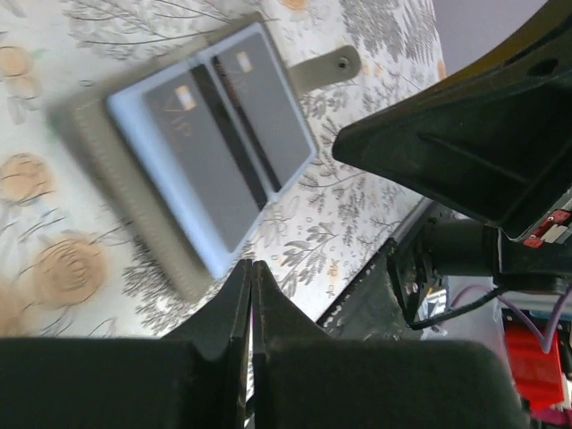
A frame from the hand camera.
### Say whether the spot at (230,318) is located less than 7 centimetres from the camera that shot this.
No.

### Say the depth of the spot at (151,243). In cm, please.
Estimated at 16.4 centimetres.

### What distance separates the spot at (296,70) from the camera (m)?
Maybe 0.270 metres.

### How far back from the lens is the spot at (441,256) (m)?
Estimated at 0.419 metres.

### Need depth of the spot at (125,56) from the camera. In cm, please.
Its depth is about 17.3 centimetres.

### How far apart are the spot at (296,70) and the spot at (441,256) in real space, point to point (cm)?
26.1 centimetres

